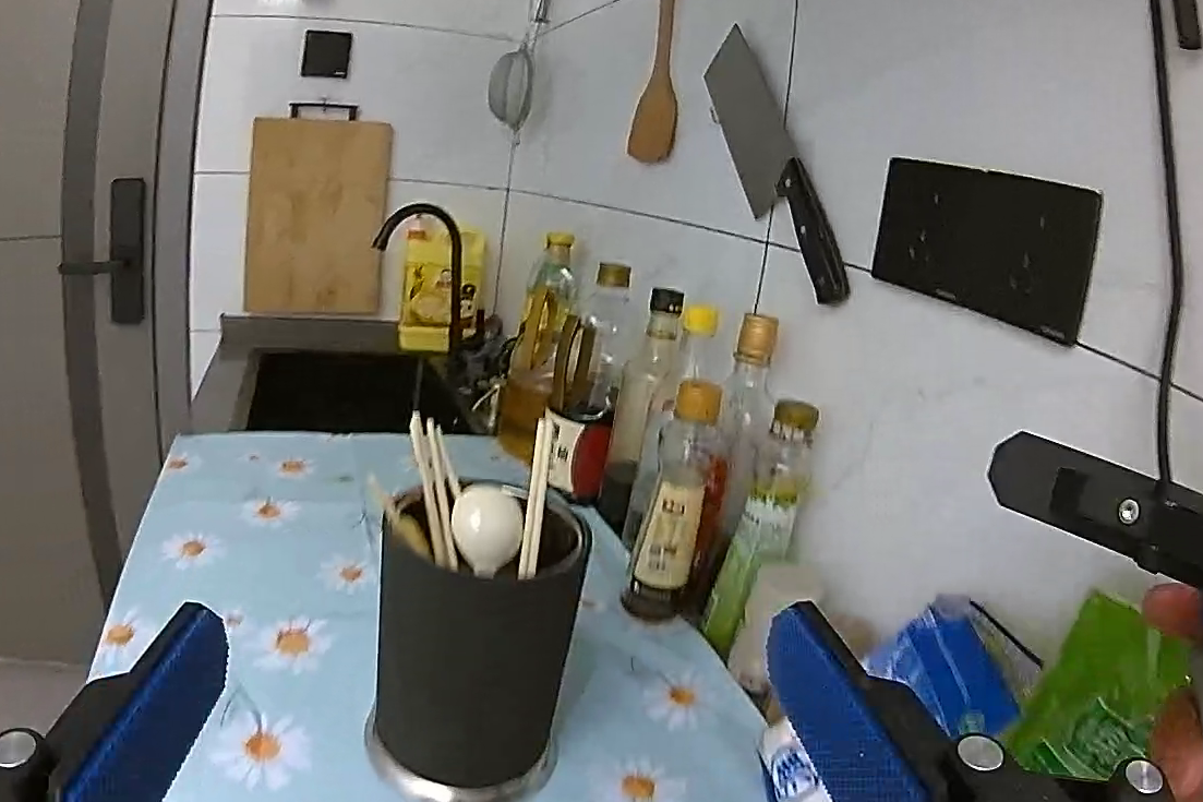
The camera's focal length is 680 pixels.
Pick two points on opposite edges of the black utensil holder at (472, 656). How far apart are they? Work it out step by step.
True span ≈ 9.7 cm
Edge pixels: (379, 642), (566, 656)
Span in pixels = √((566 − 379)² + (656 − 642)²) = 188 px
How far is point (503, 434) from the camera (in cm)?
85.5
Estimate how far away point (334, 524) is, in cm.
62.7
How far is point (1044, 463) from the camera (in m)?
0.120
